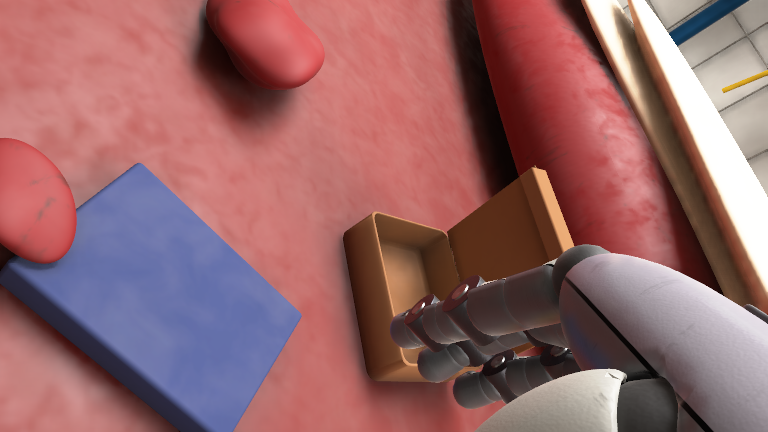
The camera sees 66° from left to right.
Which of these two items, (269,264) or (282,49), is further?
(282,49)

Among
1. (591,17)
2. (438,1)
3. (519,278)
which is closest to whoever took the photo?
(519,278)

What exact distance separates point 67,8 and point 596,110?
64.8 cm

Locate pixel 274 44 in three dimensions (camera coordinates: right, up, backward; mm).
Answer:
(-106, 165, -568)

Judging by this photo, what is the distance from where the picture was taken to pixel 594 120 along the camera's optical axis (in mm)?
808

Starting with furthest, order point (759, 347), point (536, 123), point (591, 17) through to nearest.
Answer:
1. point (591, 17)
2. point (536, 123)
3. point (759, 347)

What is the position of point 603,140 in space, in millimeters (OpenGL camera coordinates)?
(294, 101, -789)

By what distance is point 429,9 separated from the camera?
108.7cm

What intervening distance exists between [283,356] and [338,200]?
0.203 metres

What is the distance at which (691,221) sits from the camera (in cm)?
73.8

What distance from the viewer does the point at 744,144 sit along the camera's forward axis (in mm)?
2909

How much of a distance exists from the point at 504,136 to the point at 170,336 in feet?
2.551

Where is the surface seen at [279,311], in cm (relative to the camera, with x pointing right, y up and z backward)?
(-8.5, -7.8, -47.8)

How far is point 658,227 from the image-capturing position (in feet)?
2.377

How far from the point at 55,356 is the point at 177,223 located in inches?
4.87

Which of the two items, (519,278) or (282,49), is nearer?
(519,278)

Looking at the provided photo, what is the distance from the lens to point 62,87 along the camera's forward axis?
468 mm

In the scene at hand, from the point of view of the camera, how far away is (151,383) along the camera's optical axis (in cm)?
38.0

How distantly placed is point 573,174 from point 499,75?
0.786ft

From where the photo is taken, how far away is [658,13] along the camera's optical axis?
132.67 inches

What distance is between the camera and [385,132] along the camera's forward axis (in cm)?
77.7

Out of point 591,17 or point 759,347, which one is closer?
point 759,347

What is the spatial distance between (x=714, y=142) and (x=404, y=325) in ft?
2.372
